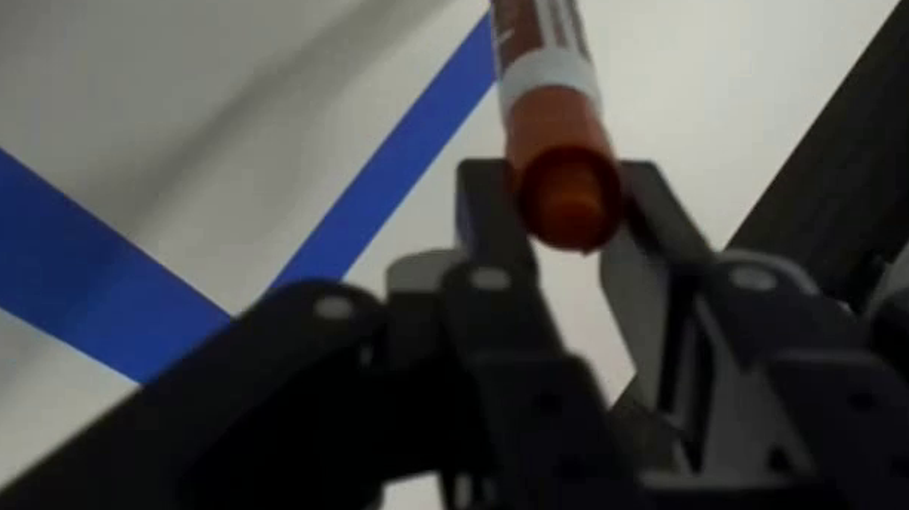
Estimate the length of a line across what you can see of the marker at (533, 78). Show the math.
Actual size ≈ 1.7 cm
Opposite edges: (497, 87), (594, 64)
Size in the image = √((594 - 497)² + (87 - 64)²) = 100 px
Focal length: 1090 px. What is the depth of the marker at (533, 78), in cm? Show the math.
Depth = focal length · actual size / size in the image = 1090 · 1.7 / 100 = 18.5 cm
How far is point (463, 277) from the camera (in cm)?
12.8
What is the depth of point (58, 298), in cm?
21.4
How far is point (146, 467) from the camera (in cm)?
9.5
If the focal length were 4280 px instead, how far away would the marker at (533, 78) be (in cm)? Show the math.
Depth = focal length · actual size / size in the image = 4280 · 1.7 / 100 = 72.8 cm
